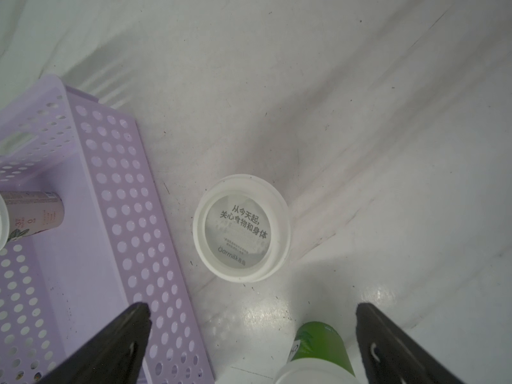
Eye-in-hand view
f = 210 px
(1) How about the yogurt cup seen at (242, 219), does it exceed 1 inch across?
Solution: yes
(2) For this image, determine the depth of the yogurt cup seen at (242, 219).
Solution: 6.1 inches
